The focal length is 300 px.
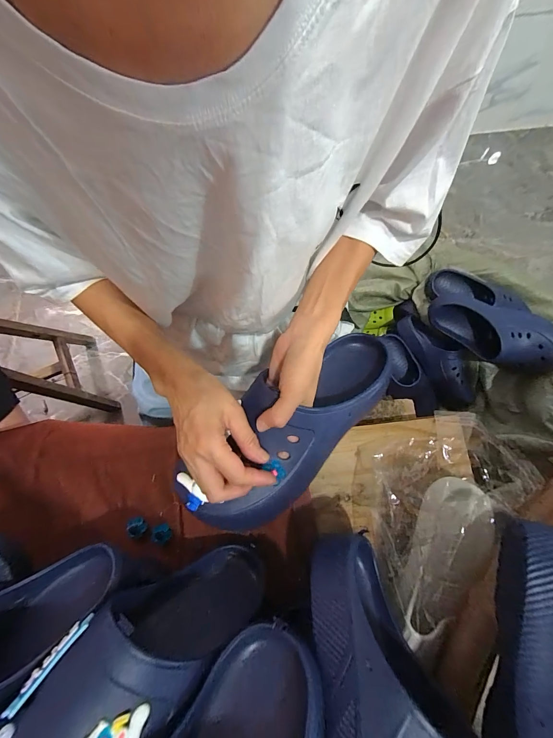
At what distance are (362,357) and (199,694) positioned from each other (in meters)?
0.354

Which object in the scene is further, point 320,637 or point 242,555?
point 242,555

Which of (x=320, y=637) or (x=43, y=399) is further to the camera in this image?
(x=43, y=399)

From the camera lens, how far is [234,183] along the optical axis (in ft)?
0.619

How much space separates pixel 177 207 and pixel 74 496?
1.304ft

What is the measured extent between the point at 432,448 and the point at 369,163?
335 mm

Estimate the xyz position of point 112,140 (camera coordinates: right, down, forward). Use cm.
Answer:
(-9.0, -12.6, 16.6)

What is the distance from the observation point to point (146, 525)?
0.391 m

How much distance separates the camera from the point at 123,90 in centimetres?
14.4

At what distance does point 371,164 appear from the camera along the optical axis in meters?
0.240

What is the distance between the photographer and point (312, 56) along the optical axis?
0.150m

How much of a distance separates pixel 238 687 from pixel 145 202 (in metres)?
0.362

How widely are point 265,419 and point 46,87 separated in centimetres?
25.6

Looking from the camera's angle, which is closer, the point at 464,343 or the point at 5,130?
the point at 5,130

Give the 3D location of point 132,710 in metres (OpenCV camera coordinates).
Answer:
(-0.099, 0.236, 0.209)

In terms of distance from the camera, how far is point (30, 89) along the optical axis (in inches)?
6.13

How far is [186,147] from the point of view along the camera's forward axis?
0.167 meters

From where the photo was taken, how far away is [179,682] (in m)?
0.228

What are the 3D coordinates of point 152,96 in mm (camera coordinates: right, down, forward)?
(-59, -130, 144)

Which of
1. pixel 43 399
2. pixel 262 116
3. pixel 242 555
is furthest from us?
pixel 43 399

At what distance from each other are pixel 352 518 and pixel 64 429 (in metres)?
0.432

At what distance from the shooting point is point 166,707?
0.718ft

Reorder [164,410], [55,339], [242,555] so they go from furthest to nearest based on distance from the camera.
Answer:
[55,339] > [164,410] > [242,555]
